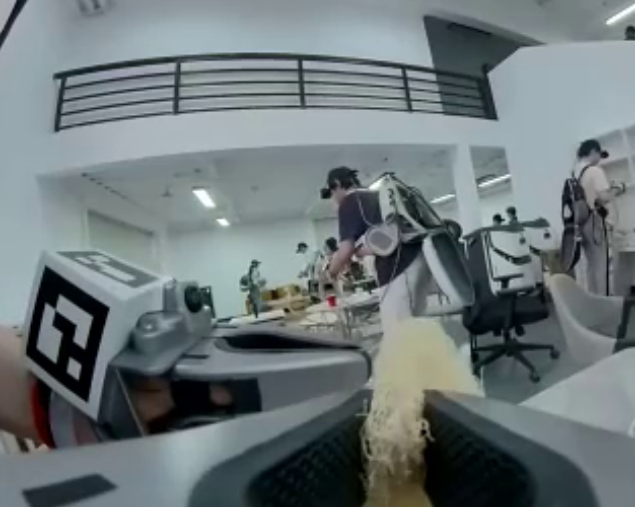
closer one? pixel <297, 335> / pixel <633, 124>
Pixel <297, 335>
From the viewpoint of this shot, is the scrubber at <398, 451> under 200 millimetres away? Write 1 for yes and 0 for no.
1
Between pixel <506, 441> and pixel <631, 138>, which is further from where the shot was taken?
Pixel <631, 138>
